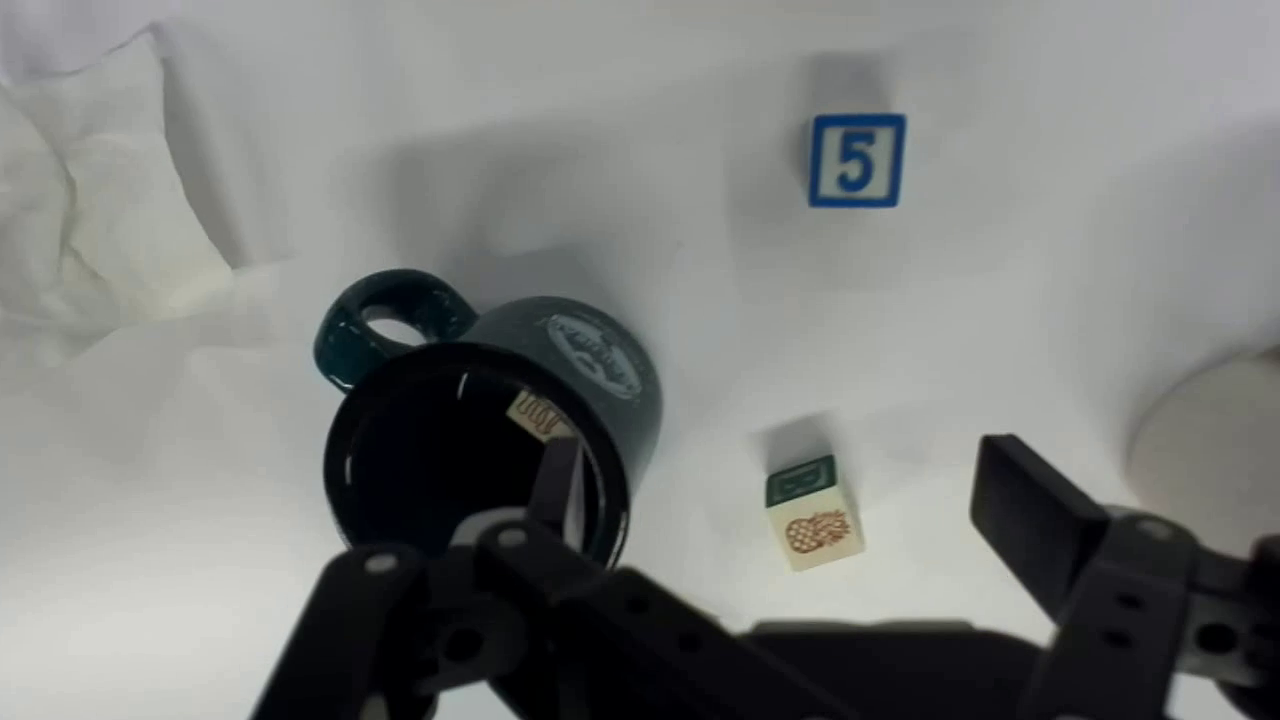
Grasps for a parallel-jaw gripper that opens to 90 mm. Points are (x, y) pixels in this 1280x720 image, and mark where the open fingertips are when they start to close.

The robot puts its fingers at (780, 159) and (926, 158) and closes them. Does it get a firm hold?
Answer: Yes

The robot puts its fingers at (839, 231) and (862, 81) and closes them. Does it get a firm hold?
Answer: Yes

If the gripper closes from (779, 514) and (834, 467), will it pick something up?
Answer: No

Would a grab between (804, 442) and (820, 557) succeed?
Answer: Yes

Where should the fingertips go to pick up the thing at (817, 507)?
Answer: [[755, 520], [875, 480]]

